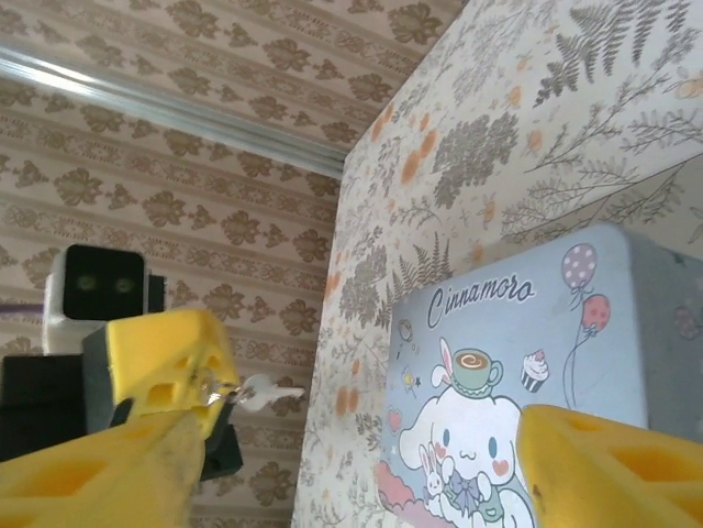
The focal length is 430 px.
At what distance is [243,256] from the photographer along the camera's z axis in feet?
2.574

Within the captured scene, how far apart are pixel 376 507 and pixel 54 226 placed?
644 millimetres

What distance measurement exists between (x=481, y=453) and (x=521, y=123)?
0.253 m

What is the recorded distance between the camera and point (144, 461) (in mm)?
70

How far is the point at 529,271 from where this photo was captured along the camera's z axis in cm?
18.1

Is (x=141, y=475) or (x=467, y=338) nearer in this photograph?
(x=141, y=475)

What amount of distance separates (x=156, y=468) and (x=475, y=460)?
0.153 m

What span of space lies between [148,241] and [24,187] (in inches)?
7.96

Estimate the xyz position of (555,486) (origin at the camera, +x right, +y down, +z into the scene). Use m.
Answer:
(0.036, 0.040, 0.076)

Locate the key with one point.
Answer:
(267, 389)

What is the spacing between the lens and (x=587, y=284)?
0.153m

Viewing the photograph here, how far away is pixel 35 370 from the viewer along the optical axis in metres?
0.185

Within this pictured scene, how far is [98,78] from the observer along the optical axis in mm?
727

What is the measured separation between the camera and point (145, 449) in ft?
0.237

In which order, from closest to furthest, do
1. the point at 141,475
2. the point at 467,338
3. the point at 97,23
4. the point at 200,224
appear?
the point at 141,475 → the point at 467,338 → the point at 97,23 → the point at 200,224

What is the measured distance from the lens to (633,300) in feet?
0.445

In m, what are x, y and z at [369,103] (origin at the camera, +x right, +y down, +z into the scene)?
(0.025, -0.268, 0.720)

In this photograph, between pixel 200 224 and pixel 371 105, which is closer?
pixel 371 105
